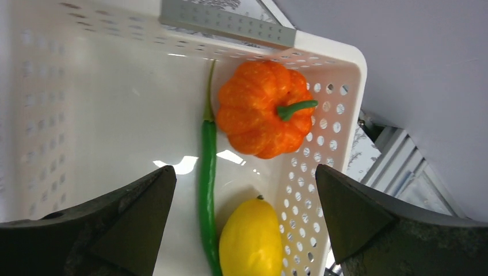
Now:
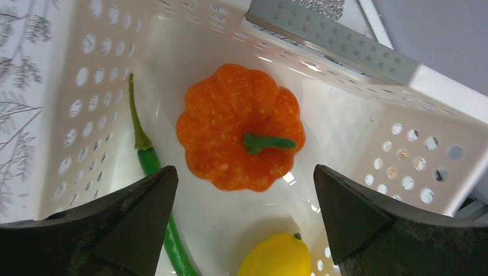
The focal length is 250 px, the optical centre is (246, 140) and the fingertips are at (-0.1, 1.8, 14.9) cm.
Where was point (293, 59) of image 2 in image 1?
[209, 50]
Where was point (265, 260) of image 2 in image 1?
[240, 223]
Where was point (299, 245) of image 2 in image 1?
[263, 204]
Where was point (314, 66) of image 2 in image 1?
[227, 51]
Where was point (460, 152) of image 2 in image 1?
[347, 88]
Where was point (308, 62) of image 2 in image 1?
[221, 49]
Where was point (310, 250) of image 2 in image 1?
[273, 206]
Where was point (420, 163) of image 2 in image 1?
[327, 106]
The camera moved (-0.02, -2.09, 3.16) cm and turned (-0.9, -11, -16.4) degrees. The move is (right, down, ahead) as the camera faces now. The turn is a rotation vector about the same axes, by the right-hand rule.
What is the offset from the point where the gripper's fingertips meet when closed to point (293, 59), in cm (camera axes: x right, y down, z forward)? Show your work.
In image 1: (209, 50)
Lens distortion: small
Corrected for the turn = (209, 50) rotated by (0.9, 11, 16.4) degrees = (284, 46)
Parallax in y = 46 - 59 = -13 px
Pixels from centre = 46 - 140 = -94 px
Depth = (focal length * move down - pixels from centre * move ahead) / parallax = (250 * (-2.09) - (-94) * 3.16) / (-13) = (-522.5 - (-297.04)) / (-13) = -225.46 / (-13) = 17.3 cm
Right of the camera = (x - centre x) * depth / focal length = (293 - 246) * 17.3 / 250 = 3.3 cm
Down from the camera = (y - centre y) * depth / focal length = (59 - 140) * 17.3 / 250 = -5.6 cm
From the fingertips = (right, down, depth) - fingertips = (3.3, -5.6, 17.3) - (-0.1, 1.8, 14.9) = (3.4, -7.4, 2.4) cm
If I closed now, would that point be between the fingertips? no
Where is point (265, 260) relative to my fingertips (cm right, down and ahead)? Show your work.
In image 1: (240, 223)
Lens distortion: small
Corrected for the turn = (240, 223) rotated by (0.9, 11, 16.4) degrees = (265, 221)
Parallax in y = 221 - 260 = -39 px
Pixels from centre = 221 - 140 = 81 px
Depth = (focal length * move down - pixels from centre * move ahead) / parallax = (250 * (-2.09) - 81 * 3.16) / (-39) = (-522.5 - 255.96) / (-39) = -778.46 / (-39) = 20.0 cm
Right of the camera = (x - centre x) * depth / focal length = (265 - 246) * 20.0 / 250 = 1.5 cm
Down from the camera = (y - centre y) * depth / focal length = (260 - 140) * 20.0 / 250 = 9.6 cm
From the fingertips = (right, down, depth) - fingertips = (1.5, 9.6, 20.0) - (-0.1, 1.8, 14.9) = (1.6, 7.8, 5.1) cm
If I closed now, would that point be between the fingertips? no
